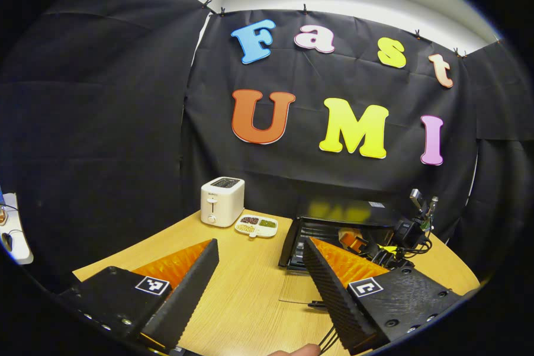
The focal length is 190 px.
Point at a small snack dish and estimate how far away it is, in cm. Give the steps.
Pixel: (256, 225)
Edges: (234, 224), (277, 228)
Size in pixels = √((277 - 234)² + (228 - 224)²) = 43 px
Actual size ≈ 14.4 cm
Depth = focal length · actual size / size in pixels = 190 · 14.4 / 43 = 63.6 cm
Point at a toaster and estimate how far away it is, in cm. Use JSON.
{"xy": [222, 201], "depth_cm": 56.4}
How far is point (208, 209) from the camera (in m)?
0.575
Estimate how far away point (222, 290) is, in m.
0.301
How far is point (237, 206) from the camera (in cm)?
63.4
